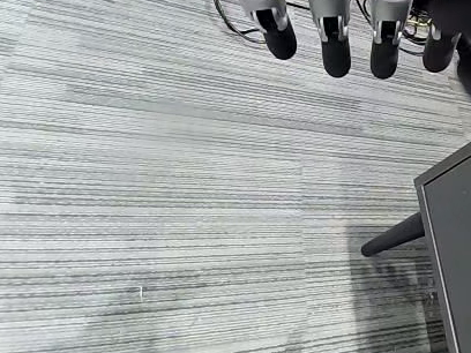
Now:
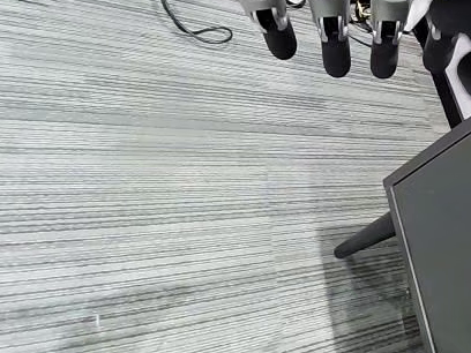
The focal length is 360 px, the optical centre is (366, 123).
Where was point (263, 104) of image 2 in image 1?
[301, 102]
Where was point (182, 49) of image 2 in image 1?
[231, 47]
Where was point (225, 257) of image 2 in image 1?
[258, 244]
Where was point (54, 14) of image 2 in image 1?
[119, 10]
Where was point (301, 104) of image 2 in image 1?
[337, 104]
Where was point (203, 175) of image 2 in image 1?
[243, 166]
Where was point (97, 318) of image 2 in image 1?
[141, 290]
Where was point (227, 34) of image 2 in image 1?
hidden
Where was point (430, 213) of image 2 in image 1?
[459, 215]
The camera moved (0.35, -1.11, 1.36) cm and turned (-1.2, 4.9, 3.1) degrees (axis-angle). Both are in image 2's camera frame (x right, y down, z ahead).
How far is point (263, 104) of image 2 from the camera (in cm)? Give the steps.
Same point in image 1: (301, 102)
Lens distortion: small
Corrected for the turn = (301, 102) rotated by (1.2, -4.9, -3.1) degrees = (267, 98)
Disparity in y = 98 - 104 = -6 px, too small to triangulate
Estimated depth ≈ 70.5 cm
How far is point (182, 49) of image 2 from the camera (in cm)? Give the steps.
Same point in image 1: (231, 47)
Lens distortion: small
Corrected for the turn = (231, 47) rotated by (1.2, -4.9, -3.1) degrees = (190, 45)
Disparity in x = 190 - 182 = 8 px, too small to triangulate
Estimated depth ≈ 68.2 cm
